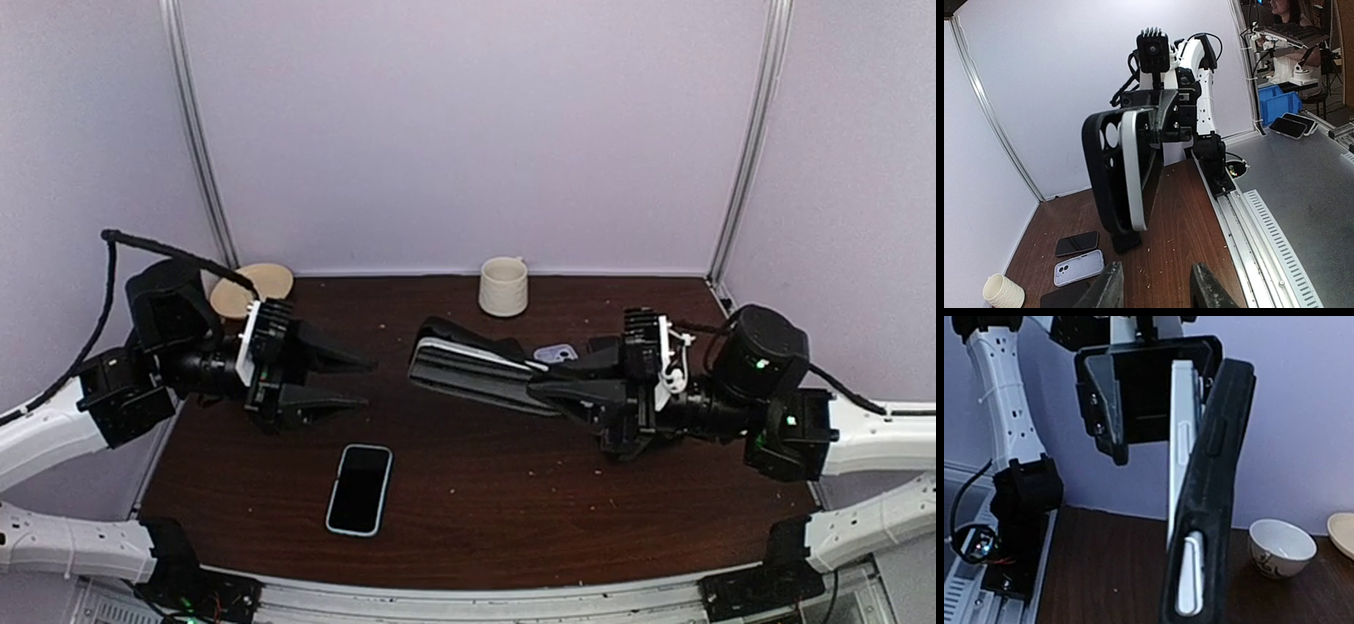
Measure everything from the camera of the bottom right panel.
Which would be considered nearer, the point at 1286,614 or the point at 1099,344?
the point at 1099,344

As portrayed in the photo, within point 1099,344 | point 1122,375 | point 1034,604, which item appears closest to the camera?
point 1122,375

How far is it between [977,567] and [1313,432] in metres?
0.645

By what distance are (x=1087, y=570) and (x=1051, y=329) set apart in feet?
1.152

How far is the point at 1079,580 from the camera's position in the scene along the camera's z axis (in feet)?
1.935

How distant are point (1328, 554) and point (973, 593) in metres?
0.626

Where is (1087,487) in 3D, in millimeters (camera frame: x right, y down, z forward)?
(-115, 34, 802)

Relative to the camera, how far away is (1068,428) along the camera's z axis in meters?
0.751

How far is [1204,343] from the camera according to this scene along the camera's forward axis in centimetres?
27.3

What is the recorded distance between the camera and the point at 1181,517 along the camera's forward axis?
90 mm

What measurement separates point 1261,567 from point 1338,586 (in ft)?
0.510

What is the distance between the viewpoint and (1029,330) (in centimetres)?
66.8

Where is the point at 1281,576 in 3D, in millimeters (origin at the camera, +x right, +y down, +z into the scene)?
(211, 177, 657)

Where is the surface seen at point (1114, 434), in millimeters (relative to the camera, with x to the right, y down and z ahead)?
(-18, -19, 227)

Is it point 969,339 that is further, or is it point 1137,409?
point 969,339

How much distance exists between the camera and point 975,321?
0.517m

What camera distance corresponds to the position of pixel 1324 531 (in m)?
0.906

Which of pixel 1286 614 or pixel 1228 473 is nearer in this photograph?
pixel 1228 473

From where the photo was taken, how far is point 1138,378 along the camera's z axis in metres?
0.276

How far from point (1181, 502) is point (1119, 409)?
0.149m

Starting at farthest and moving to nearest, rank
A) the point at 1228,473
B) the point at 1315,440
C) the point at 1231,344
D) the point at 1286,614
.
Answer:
the point at 1315,440 → the point at 1231,344 → the point at 1286,614 → the point at 1228,473

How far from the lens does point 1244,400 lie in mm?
122
